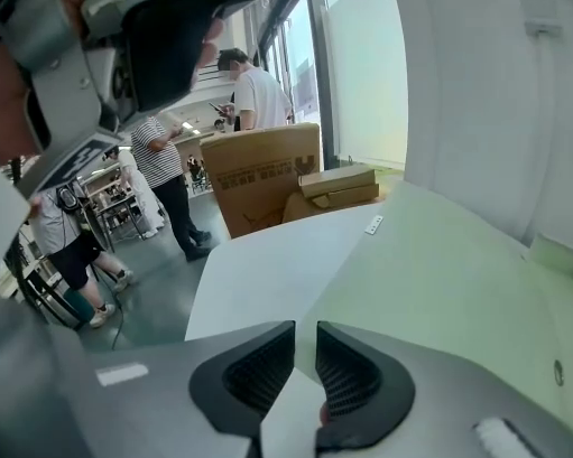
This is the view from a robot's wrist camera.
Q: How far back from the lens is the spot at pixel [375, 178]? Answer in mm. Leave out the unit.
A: 498
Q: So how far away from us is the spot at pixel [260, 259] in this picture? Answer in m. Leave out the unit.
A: 0.290
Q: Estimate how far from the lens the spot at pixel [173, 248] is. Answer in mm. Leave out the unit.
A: 2006
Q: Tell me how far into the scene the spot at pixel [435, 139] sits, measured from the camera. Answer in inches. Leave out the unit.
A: 12.8
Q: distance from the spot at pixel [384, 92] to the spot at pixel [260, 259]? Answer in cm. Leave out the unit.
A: 106.9
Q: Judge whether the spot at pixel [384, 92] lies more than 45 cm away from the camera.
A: Yes
